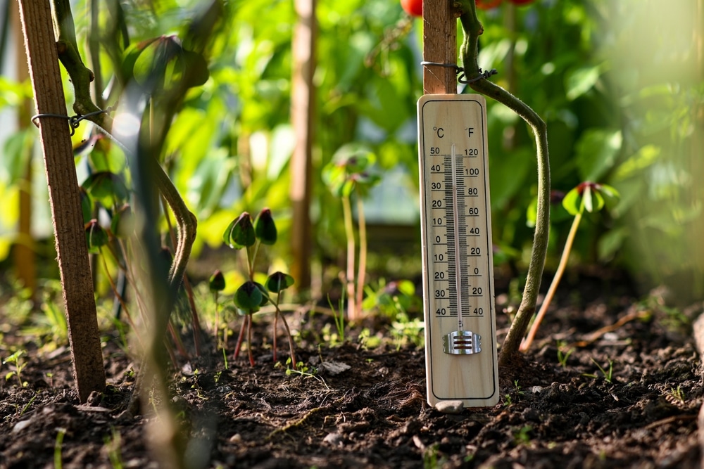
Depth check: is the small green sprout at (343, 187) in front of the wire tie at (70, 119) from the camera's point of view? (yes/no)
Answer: No
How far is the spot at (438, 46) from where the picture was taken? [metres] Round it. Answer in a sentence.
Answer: From where the picture was taken, the spot at (438, 46) is about 0.62 m away.
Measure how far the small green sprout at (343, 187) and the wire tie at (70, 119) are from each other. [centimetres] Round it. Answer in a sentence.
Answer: The wire tie at (70, 119) lies at a distance from the small green sprout at (343, 187) of about 26 cm.
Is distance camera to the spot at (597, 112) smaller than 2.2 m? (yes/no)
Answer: Yes
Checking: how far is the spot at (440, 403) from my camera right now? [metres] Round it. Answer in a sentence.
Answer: From where the picture was taken, the spot at (440, 403) is about 0.61 m away.
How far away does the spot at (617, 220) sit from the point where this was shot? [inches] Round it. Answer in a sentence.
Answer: In camera coordinates, the spot at (617, 220) has a depth of 43 in.
